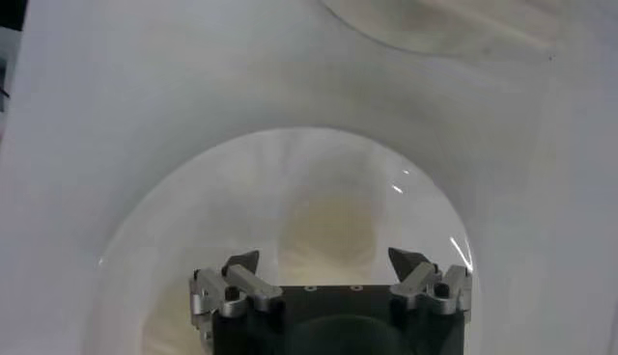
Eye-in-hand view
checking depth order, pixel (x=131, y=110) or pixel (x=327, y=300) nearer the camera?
Pixel (x=327, y=300).
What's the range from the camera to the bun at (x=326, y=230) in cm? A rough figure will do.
26cm.
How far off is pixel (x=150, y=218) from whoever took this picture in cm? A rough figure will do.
22cm.
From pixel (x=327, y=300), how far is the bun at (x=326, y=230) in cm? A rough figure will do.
11cm.
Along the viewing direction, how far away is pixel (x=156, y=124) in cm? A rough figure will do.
24cm.
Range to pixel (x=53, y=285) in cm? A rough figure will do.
23cm.
